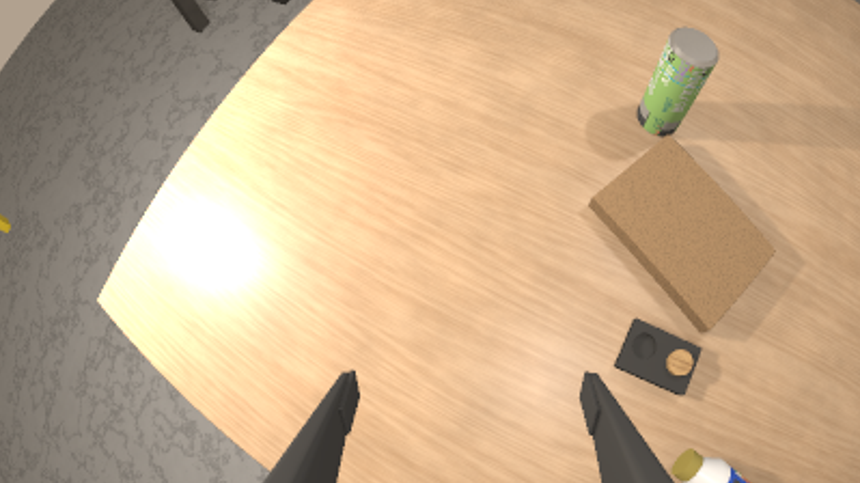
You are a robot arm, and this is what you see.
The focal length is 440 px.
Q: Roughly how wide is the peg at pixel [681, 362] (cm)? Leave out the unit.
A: 2.5
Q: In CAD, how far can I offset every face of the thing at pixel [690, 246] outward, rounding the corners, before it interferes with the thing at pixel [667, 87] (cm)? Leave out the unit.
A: 0.8
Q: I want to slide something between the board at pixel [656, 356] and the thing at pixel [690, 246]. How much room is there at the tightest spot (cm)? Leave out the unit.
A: 1.6
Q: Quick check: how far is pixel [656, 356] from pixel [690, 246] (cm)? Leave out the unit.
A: 11.4
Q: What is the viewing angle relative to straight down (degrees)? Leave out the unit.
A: 20
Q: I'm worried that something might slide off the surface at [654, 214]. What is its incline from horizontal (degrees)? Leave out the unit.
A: 0
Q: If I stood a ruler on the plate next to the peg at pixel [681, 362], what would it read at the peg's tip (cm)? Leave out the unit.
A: 0.7
